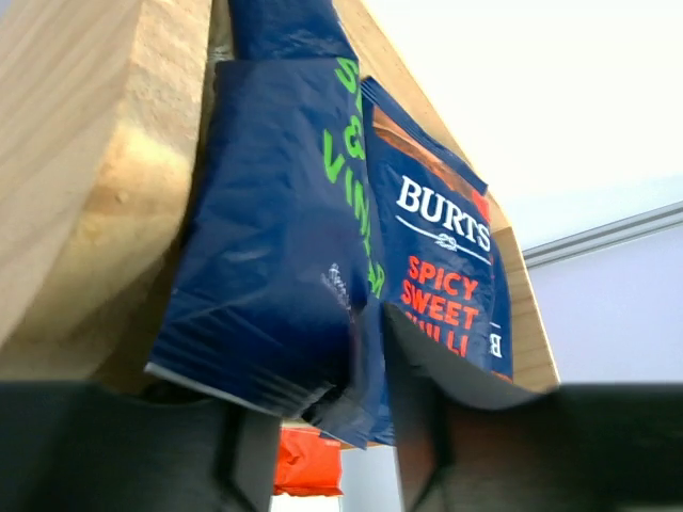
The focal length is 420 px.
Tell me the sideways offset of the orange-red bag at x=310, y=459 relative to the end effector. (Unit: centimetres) 3.0 centimetres to the left
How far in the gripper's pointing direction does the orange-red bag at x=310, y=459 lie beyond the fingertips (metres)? 0.029 metres
